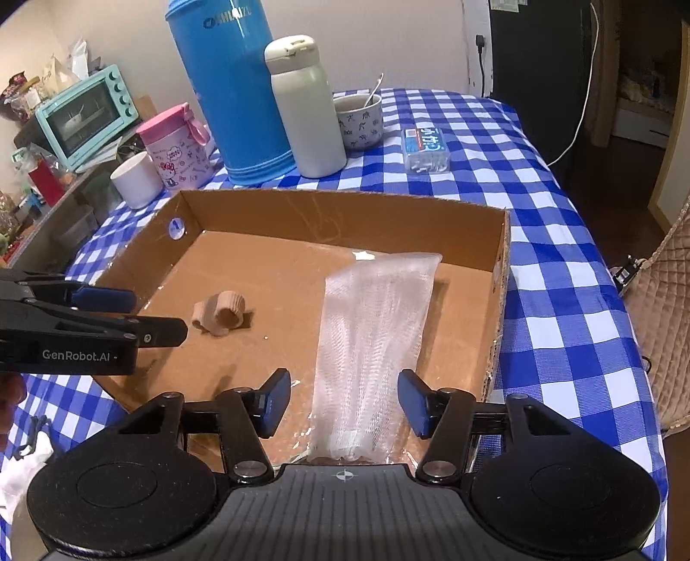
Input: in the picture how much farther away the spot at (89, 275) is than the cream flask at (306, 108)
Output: 2.8 inches.
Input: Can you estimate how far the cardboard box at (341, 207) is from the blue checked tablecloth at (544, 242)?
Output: 7.6 inches.
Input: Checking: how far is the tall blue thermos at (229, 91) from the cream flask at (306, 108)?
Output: 4.3 inches.
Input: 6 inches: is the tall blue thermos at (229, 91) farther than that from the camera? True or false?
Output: True.
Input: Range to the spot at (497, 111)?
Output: 18.5 inches.
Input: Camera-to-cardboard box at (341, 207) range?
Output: 10.3 inches.
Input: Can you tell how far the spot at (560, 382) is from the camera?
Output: 7.2 inches.
